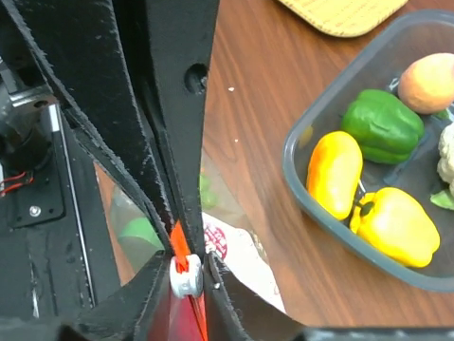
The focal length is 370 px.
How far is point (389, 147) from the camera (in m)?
0.44
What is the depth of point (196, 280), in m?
0.14
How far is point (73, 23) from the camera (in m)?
0.08
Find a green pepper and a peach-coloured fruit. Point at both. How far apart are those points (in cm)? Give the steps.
Green pepper: pixel (387, 130), depth ≈ 43.3 cm
Peach-coloured fruit: pixel (431, 82), depth ≈ 46.5 cm
Gap across the image ≈ 10.1 cm
Depth gap = 46.5 - 43.3 = 3.2 cm
Distance = √(gap across the image² + depth gap²) = √(10.1² + 3.2²) = 10.6 cm
